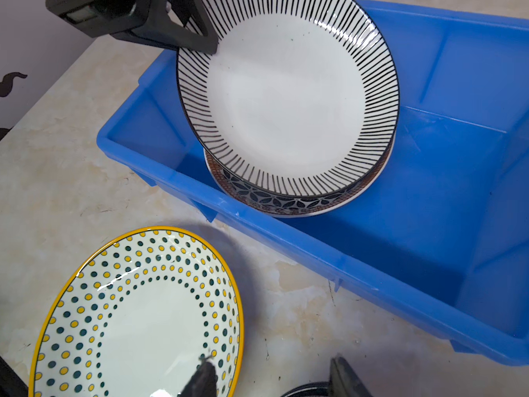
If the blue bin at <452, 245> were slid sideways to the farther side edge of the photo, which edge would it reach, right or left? Left
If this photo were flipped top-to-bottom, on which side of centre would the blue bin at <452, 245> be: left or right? Right
